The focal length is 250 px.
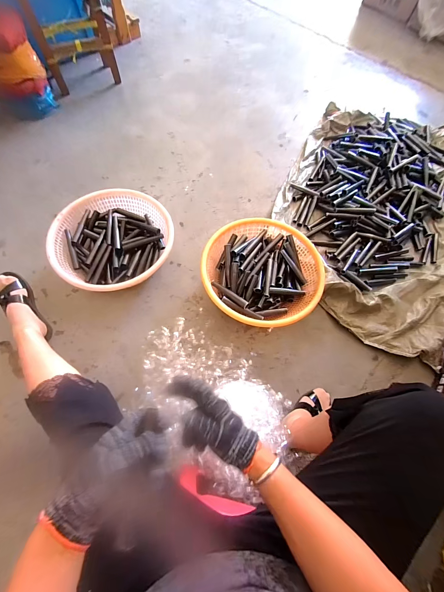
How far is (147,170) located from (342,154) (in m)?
0.907

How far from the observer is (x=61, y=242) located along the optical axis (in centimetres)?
83.8

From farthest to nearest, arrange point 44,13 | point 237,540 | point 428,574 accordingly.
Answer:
point 44,13 → point 428,574 → point 237,540

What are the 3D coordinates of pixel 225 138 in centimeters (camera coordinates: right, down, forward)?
(1.8, -80.0, 124.6)

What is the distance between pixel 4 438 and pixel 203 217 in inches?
37.85

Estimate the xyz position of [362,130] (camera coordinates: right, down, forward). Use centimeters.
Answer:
(69.1, -81.5, 121.0)

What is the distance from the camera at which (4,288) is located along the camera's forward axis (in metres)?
0.717

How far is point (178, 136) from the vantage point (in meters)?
1.236

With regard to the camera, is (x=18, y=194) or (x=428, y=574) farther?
(x=18, y=194)

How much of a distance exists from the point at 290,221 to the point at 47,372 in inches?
38.72

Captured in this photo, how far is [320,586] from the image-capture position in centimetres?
27.4

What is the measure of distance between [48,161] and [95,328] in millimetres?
823

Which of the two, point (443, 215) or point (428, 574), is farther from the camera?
point (443, 215)

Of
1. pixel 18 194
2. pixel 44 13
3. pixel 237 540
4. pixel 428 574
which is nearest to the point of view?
pixel 237 540

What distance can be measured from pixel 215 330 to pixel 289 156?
3.087ft

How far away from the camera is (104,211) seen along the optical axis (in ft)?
3.063

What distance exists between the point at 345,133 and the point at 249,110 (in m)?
0.519

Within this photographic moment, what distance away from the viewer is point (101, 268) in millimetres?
857

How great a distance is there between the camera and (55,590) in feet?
0.768

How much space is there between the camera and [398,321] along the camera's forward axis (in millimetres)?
878

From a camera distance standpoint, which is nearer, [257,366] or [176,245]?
[257,366]

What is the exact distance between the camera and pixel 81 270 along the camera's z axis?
85.2 centimetres

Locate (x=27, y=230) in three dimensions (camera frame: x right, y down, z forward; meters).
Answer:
(-0.734, -0.247, 0.925)
